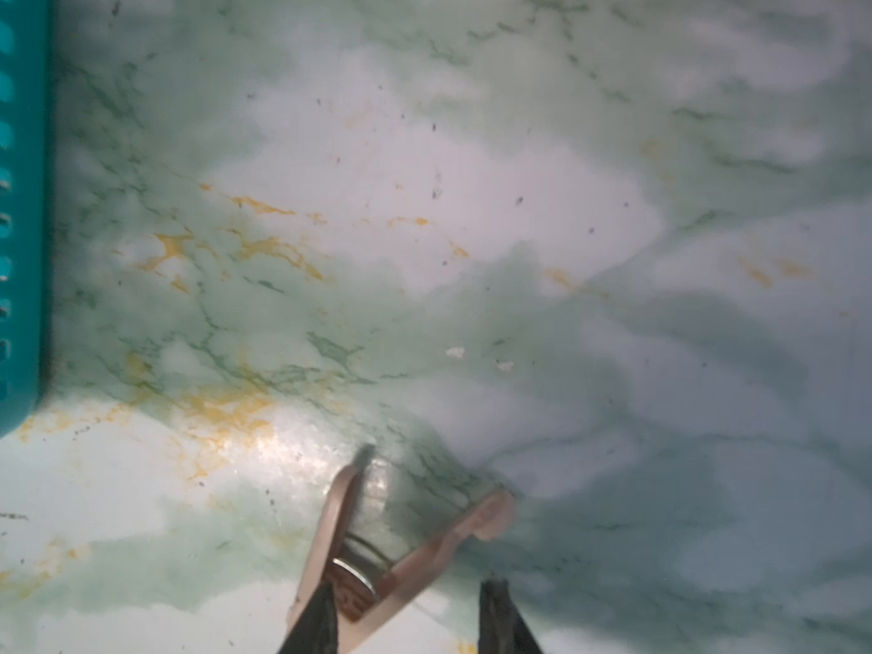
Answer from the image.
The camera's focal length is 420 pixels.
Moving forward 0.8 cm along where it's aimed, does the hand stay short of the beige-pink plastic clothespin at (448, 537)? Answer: yep
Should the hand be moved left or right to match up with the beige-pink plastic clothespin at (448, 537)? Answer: right
